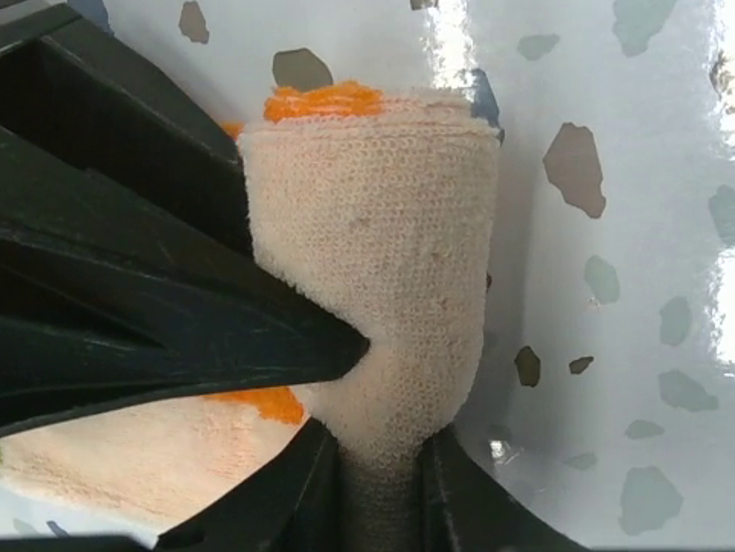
Of point column 635, row 519 and point column 122, row 391, the shallower in depth is point column 122, row 391.
The camera is separated from point column 603, row 133 by 12.5 centimeters.
Of point column 163, row 200 and point column 356, row 511, the one nearer the lens is point column 356, row 511.
